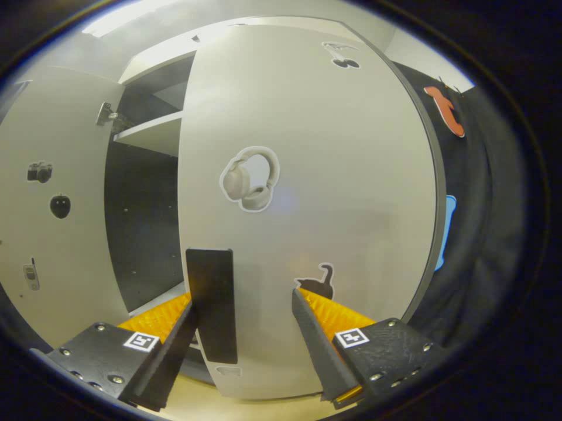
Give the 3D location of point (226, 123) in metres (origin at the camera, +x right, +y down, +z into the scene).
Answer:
(-0.046, -0.092, 0.150)

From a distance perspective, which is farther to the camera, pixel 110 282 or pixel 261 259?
pixel 110 282

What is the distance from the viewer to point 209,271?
0.121 m

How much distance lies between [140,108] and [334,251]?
1.600 feet

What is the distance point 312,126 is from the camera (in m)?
0.150

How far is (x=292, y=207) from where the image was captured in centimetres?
15.1

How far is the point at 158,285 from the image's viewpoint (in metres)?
0.388

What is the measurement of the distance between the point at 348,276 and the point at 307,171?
10.8cm

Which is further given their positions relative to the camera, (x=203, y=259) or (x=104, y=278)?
(x=104, y=278)

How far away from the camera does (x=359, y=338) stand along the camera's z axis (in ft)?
0.219

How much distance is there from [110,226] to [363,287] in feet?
1.339

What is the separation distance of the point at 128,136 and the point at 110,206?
6.19 inches

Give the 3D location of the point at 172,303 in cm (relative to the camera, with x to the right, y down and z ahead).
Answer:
(-7.5, 7.8, 10.4)

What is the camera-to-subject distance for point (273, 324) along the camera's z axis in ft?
0.495

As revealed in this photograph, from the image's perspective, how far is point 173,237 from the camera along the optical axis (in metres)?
0.472

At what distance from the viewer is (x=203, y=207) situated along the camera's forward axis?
0.150 meters

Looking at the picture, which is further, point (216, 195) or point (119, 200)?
point (119, 200)

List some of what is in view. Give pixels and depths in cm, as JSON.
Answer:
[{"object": "black door handle", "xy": [214, 303], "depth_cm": 12.2}]
